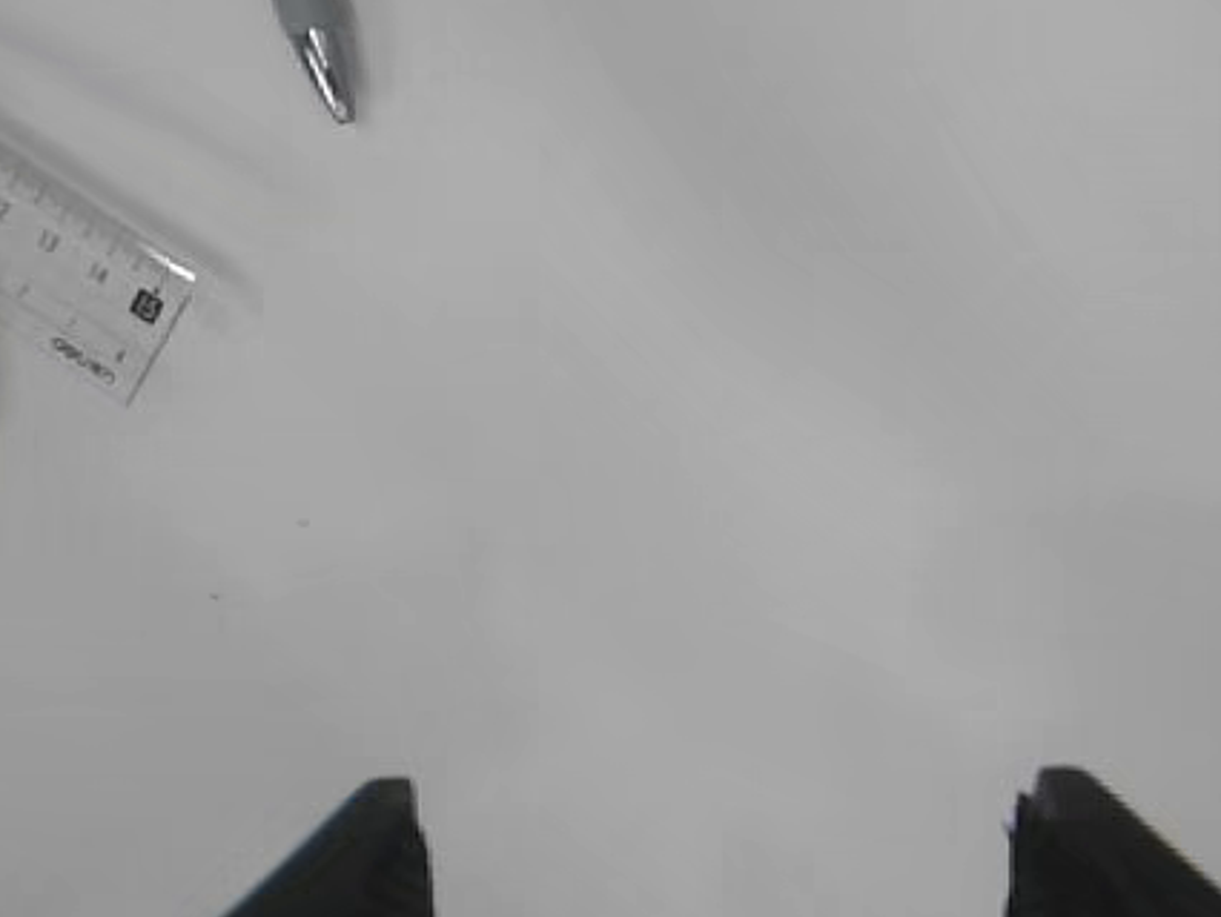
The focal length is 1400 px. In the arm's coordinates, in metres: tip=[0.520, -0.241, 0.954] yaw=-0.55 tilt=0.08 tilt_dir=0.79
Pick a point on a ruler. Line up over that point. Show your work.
Ruler: at (44, 270)
Where the gripper would land: (683, 363)
Error right in the image ≈ -0.112 m
Error up in the image ≈ 0.020 m
Image right, in the arm's axes = (cos(yaw), sin(yaw)) = (cos(-0.55), sin(-0.55)) = (0.853, -0.523)
Image up, in the arm's axes = (-sin(yaw), cos(yaw)) = (0.523, 0.853)
Move = error right · image right + error up · image up = -0.112 · (0.853, -0.523) + 0.020 · (0.523, 0.853) = (-0.085, 0.076) m
Goal = tip + move = (0.520, -0.241) + (-0.085, 0.076) = (0.435, -0.165) m
Distance to move = √((-0.085)² + 0.076²) = 0.114 m
Lined up before the move (within 0.02 m)? 0.114 ≥ 0.02, so no
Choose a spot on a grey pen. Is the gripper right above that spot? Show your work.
Grey pen: at (305, 7)
Where the gripper would land: (683, 363)
Error right in the image ≈ -0.065 m
Error up in the image ≈ 0.064 m
Image right, in the arm's axes = (cos(yaw), sin(yaw)) = (cos(-0.55), sin(-0.55)) = (0.853, -0.523)
Image up, in the arm's axes = (-sin(yaw), cos(yaw)) = (0.523, 0.853)
Move = error right · image right + error up · image up = -0.065 · (0.853, -0.523) + 0.064 · (0.523, 0.853) = (-0.022, 0.089) m
Goal = tip + move = (0.520, -0.241) + (-0.022, 0.089) = (0.498, -0.152) m
Distance to move = √((-0.022)² + 0.089²) = 0.092 m
Lined up (within 0.02 m)? 0.092 ≥ 0.02, so no
